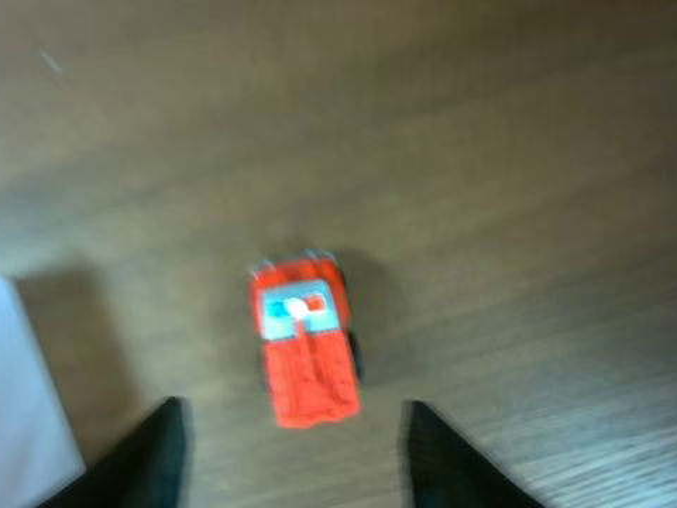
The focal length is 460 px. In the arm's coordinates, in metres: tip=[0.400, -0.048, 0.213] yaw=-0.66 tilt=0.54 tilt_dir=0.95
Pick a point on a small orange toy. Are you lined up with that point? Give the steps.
Small orange toy: pixel (301, 301)
Spot straight below the gripper: (302, 349)
Error right in the picture ≈ -0.001 m
Error up in the picture ≈ 0.026 m
Picture right, in the arm's axes = (cos(yaw), sin(yaw)) = (cos(-0.66), sin(-0.66)) = (0.790, -0.613)
Picture up, in the arm's axes = (-sin(yaw), cos(yaw)) = (0.613, 0.790)
Move = error right · picture right + error up · picture up = -0.001 · (0.790, -0.613) + 0.026 · (0.613, 0.790) = (0.015, 0.021) m
Target = tip + move = (0.400, -0.048) + (0.015, 0.021) = (0.415, -0.027) m
Length of the move = √(0.015² + 0.021²) = 0.026 m
Lined up (within 0.02 m)? 0.026 ≥ 0.02, so no
